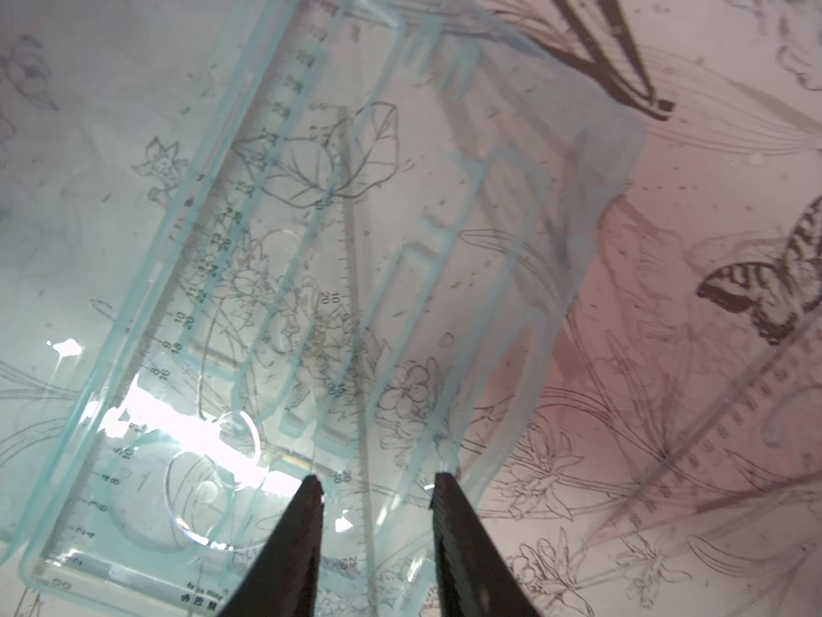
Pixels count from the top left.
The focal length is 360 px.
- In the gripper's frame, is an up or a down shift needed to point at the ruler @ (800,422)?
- down
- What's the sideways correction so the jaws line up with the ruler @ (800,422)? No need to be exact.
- 217 mm right
